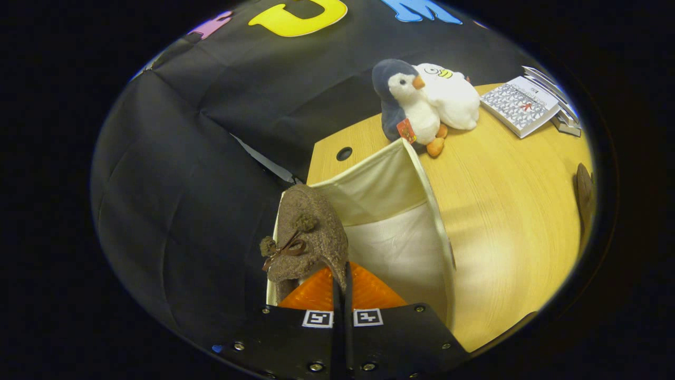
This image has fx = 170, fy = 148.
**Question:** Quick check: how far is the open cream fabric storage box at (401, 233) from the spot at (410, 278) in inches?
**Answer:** 3.7 inches

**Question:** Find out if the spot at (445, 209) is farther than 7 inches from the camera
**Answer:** yes

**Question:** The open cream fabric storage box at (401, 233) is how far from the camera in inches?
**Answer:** 11.1 inches

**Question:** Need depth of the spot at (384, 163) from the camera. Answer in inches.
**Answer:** 7.3 inches

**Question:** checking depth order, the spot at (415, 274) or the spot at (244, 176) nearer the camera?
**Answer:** the spot at (415, 274)

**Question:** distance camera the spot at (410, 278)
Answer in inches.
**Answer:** 9.3 inches

